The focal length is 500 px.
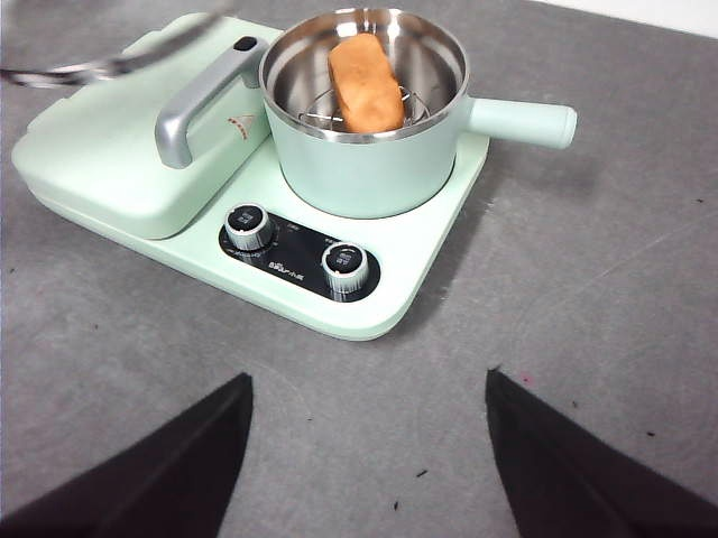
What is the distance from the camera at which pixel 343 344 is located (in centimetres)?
40.4

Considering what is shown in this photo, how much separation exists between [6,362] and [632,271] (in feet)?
1.707

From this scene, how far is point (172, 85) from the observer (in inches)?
17.88

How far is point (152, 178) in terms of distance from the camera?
39.0 centimetres

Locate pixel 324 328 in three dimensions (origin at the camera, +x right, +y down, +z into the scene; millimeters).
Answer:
(-31, 45, 367)

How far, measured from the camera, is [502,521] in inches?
13.01

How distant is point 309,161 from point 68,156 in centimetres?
20.0

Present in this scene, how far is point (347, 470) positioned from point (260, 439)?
0.066 m

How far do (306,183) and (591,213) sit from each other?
0.884 ft

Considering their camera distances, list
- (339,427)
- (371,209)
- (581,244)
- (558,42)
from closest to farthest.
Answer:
(339,427) < (371,209) < (581,244) < (558,42)

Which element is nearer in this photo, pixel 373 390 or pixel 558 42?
pixel 373 390

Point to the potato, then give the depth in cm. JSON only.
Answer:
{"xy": [367, 82], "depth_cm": 37.5}

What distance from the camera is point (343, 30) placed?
418 millimetres

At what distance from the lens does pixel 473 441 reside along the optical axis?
36.0 centimetres

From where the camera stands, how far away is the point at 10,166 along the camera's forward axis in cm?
52.9

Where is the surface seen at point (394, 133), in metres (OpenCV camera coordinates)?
(0.018, -0.089, 0.338)

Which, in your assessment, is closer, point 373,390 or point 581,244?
point 373,390

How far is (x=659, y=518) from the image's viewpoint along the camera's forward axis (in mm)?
67
